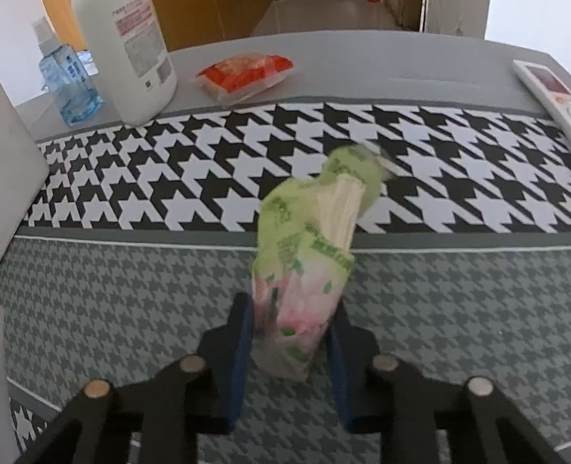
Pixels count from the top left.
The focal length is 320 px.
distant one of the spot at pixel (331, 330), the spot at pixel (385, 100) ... spot at pixel (385, 100)
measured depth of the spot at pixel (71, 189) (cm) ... 21.5
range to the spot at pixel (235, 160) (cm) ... 20.1
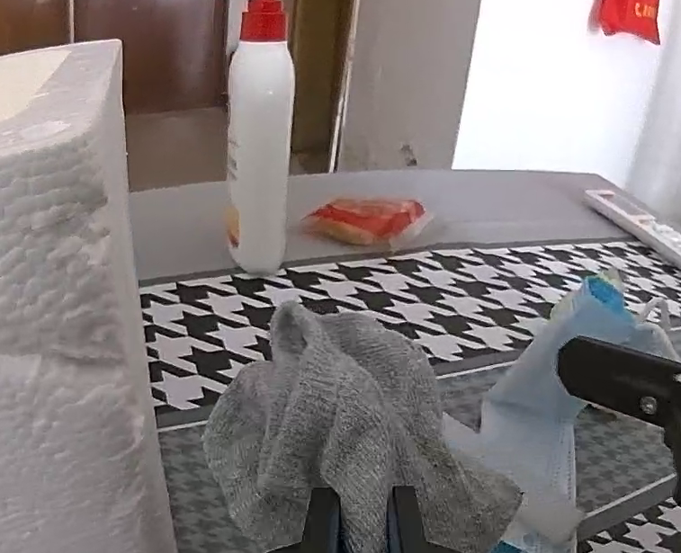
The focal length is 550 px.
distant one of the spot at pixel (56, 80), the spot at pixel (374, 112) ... spot at pixel (374, 112)
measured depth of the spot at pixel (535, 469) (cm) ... 23.1
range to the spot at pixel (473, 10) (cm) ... 127.9
